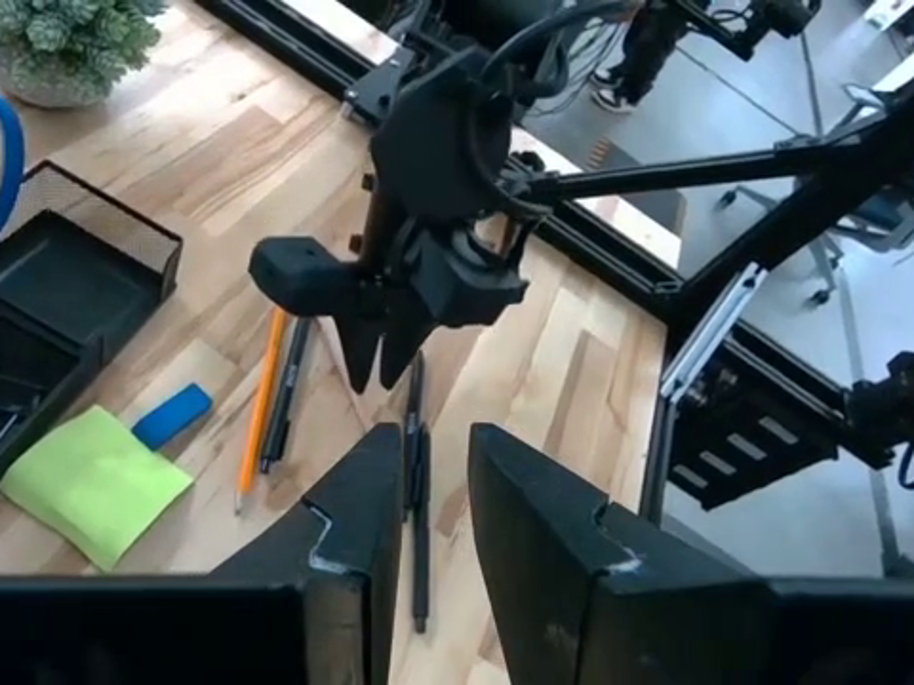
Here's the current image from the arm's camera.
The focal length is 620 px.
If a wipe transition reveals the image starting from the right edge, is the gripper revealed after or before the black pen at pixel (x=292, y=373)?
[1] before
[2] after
[1]
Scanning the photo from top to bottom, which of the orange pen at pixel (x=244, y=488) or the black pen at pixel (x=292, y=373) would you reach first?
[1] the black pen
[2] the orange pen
[1]
